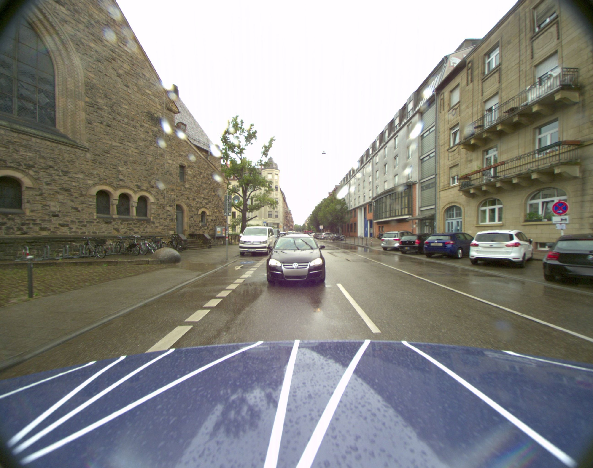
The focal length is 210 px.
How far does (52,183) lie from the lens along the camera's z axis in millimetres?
10123

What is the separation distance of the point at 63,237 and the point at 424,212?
98.1 ft

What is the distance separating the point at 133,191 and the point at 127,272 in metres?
7.68

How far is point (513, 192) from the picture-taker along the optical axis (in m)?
13.3

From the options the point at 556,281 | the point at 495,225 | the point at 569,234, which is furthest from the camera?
the point at 495,225

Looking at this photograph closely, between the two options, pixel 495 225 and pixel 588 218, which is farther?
pixel 495 225

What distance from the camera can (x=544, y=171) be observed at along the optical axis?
35.5 ft

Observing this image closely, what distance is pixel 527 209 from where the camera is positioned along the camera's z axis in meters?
12.7

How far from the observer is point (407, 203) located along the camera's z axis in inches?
1075

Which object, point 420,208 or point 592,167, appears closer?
point 592,167

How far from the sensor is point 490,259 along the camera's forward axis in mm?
8759

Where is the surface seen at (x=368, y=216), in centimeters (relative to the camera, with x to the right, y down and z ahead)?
(1441, -400, 4227)

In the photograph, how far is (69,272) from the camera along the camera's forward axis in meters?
7.73

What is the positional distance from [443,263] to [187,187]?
19.4 m

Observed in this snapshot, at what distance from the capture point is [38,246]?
31.7 ft

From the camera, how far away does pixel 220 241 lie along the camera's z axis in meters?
21.2

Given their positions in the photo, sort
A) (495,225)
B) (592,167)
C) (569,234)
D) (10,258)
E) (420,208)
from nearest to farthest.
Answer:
(10,258)
(592,167)
(569,234)
(495,225)
(420,208)

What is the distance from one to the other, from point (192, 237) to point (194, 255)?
4.88 m

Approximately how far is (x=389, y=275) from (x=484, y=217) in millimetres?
13771

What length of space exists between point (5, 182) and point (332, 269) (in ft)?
48.7

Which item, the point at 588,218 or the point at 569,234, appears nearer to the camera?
the point at 588,218

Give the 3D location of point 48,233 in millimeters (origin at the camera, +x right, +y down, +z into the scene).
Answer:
(-11982, -151, 10012)

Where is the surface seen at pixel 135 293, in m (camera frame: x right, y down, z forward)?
(-4.37, 1.54, 5.61)
